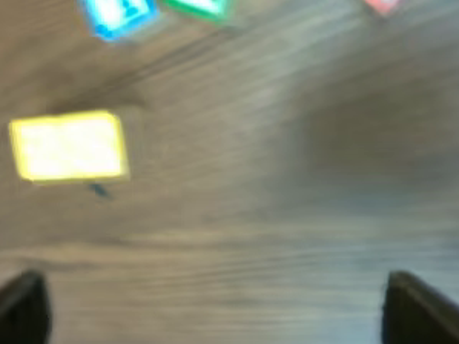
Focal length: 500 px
**Is the claim 'the yellow-faced block @ (69,146) is not on the left side of the photo' correct?
A) no B) yes**
A

**In a list sorted by increasing x-coordinate, would an object exactly at the image centre come before or after the yellow-faced block @ (69,146)?
A) before B) after**
B

